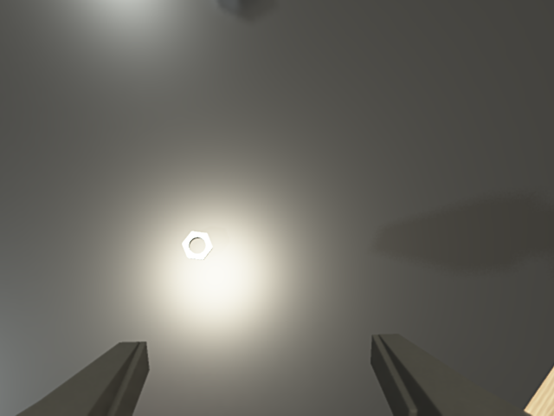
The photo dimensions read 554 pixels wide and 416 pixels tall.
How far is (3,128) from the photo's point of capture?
8.04 inches

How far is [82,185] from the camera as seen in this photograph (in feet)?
0.672

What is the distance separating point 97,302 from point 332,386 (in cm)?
12.3

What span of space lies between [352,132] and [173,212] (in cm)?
10.8

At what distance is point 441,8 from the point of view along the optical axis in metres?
0.254

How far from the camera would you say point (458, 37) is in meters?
0.252

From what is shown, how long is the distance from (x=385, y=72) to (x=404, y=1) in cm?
5.0

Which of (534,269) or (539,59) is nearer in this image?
(534,269)

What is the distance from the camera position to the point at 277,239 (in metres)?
0.214

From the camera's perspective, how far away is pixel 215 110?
8.73 inches

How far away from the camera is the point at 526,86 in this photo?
9.92 inches

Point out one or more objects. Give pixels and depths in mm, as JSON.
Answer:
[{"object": "nut", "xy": [194, 237], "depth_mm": 201}]

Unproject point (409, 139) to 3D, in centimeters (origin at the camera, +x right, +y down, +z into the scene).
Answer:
(7.5, -3.9, 23.5)

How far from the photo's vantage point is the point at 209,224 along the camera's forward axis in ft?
0.690

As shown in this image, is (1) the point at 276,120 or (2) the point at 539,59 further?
(2) the point at 539,59

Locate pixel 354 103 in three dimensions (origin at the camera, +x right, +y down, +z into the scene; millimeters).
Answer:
(44, -59, 234)

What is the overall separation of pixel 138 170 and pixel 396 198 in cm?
14.0
